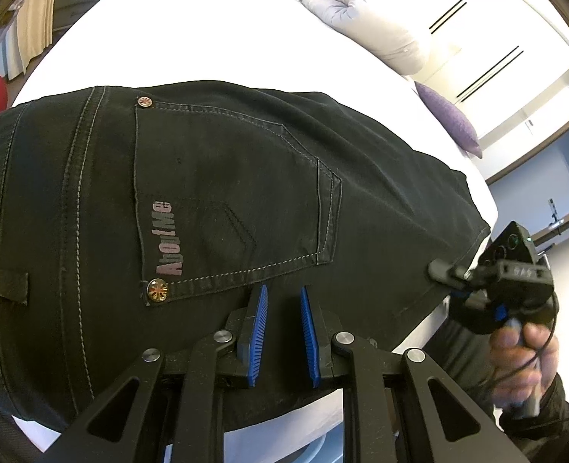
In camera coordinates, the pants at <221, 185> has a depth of 12 cm.
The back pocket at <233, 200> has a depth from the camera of 12 cm.
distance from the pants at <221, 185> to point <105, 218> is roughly 6 cm
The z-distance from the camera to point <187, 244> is 10 cm.
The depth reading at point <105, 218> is 8 cm.
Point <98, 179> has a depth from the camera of 8 cm.
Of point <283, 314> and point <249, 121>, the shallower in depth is point <283, 314>.
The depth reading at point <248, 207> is 12 cm.
